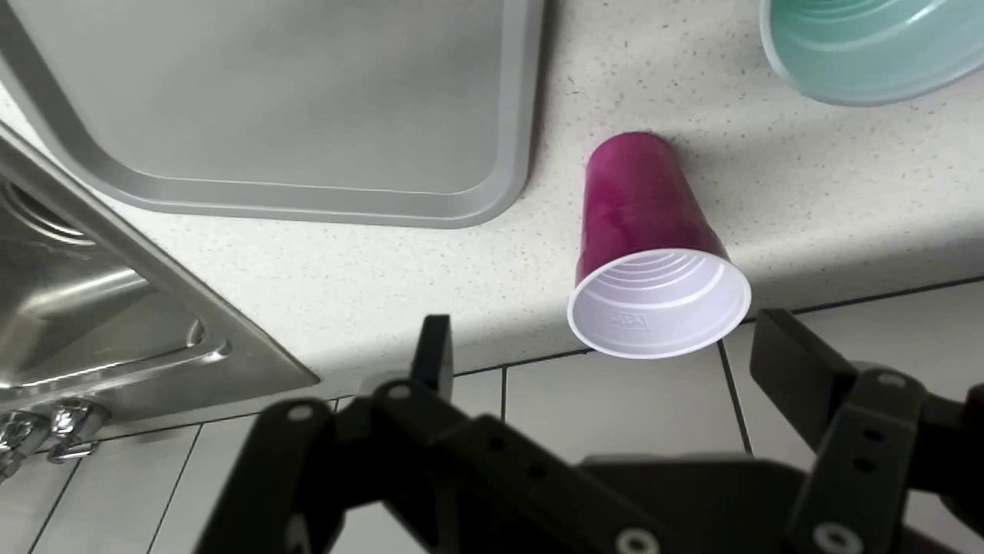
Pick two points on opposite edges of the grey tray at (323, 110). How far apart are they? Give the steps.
Real size ≈ 30.2 cm
Opposite edges: (25, 113), (532, 113)
Size in the image = 532 - 25 = 507 px
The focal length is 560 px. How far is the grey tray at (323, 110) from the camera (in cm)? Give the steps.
Depth = focal length × real size / size in the image = 560 × 30.2 / 507 = 33.4 cm
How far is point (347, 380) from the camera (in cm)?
59.7
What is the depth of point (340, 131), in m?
0.35
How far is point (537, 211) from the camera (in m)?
0.40
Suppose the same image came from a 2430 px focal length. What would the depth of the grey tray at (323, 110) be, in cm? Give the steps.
Depth = focal length × real size / size in the image = 2430 × 30.2 / 507 = 144.7 cm
